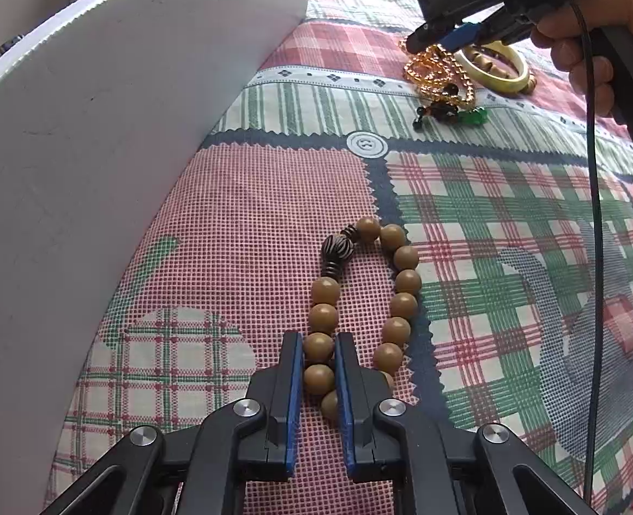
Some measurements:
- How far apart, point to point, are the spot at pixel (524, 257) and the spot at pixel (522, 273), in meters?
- 0.011 m
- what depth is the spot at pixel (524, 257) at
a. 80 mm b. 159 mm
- b
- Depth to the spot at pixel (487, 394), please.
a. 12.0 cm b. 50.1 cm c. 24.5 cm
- a
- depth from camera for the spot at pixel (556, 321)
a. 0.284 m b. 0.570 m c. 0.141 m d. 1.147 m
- c
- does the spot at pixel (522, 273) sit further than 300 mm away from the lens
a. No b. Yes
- a
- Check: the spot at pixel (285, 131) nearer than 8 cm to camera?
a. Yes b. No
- b
